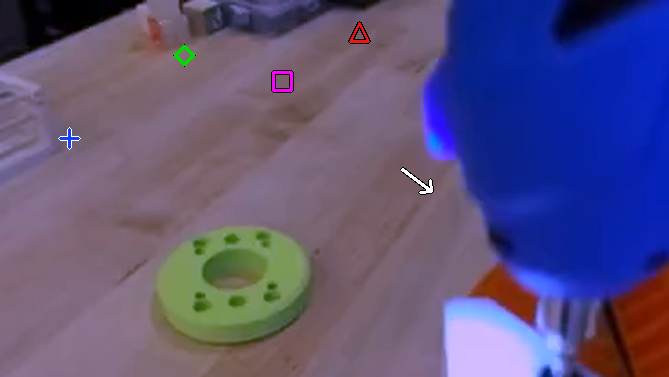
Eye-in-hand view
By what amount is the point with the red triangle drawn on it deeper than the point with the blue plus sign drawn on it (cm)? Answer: 19.5 centimetres
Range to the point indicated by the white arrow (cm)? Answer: 50.0 centimetres
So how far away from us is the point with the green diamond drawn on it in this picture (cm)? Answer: 70.9 centimetres
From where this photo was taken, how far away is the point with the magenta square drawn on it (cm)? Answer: 66.0 centimetres
